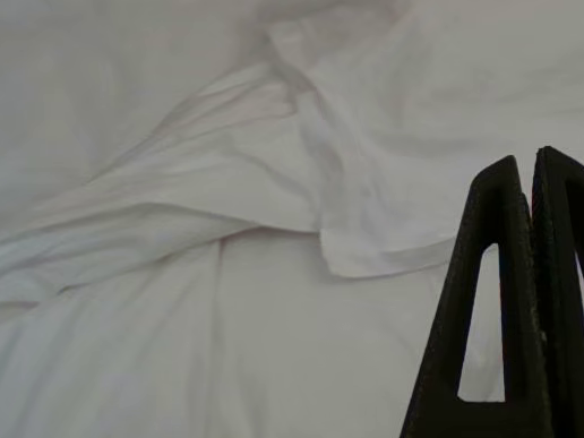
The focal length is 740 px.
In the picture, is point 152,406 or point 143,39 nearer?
point 152,406

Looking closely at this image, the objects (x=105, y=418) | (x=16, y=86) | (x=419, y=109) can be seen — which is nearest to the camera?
(x=105, y=418)

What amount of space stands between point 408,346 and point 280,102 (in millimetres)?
182

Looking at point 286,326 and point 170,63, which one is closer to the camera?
point 286,326

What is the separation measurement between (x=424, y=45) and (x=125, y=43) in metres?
0.311

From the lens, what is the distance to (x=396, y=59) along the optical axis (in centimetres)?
50.6

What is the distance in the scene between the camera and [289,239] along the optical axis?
0.462m

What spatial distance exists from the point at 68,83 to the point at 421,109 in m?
0.319

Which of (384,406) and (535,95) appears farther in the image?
(535,95)

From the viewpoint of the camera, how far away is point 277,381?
1.339 feet

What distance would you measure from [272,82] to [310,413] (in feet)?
0.782

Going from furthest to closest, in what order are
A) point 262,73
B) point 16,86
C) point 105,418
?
point 16,86, point 262,73, point 105,418

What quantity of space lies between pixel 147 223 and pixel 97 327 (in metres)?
0.061

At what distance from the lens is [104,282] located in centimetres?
42.6

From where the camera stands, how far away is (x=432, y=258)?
44.7cm

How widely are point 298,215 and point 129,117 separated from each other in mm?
221

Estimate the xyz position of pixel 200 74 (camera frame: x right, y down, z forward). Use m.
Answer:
(-0.074, -0.124, 0.661)

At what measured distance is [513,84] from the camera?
50.3 centimetres

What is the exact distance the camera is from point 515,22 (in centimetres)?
52.1

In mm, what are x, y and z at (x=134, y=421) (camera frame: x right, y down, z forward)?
(-73, 98, 385)

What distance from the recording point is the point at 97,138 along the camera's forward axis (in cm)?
59.8

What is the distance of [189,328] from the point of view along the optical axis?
416mm

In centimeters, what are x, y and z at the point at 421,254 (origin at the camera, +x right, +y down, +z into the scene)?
(7.9, 2.1, 44.5)
